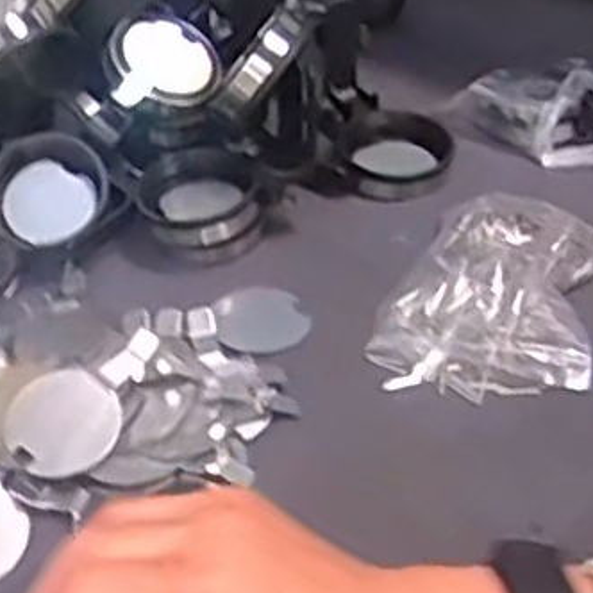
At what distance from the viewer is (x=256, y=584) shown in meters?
0.320

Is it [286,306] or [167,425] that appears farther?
[286,306]

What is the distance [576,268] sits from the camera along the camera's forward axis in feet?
2.002

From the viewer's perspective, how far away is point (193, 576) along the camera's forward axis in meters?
0.320

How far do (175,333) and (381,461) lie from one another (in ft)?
0.413

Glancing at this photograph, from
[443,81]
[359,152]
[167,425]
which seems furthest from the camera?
[443,81]

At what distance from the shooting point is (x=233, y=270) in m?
0.660

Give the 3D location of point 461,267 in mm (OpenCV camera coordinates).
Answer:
(88, -16, 610)

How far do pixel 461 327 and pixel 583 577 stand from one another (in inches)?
8.60

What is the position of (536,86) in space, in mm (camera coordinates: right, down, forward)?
(156, -137, 749)

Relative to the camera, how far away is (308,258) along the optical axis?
2.095ft

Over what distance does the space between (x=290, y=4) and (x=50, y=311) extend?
1.104 feet

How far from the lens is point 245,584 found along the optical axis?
319mm

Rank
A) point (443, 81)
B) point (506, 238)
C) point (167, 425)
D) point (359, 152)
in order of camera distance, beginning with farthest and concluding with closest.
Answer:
point (443, 81) > point (359, 152) > point (506, 238) > point (167, 425)

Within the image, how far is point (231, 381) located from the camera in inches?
21.80

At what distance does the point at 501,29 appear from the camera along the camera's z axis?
3.308ft

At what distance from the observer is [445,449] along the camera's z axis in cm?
54.7

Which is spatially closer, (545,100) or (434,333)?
(434,333)

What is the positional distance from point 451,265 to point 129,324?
0.578ft

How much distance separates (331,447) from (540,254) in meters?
0.162

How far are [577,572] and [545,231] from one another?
0.273 metres

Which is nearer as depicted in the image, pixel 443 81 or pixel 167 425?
pixel 167 425

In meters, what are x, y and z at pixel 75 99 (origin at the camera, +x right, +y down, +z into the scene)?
(-0.131, -0.117, 0.661)
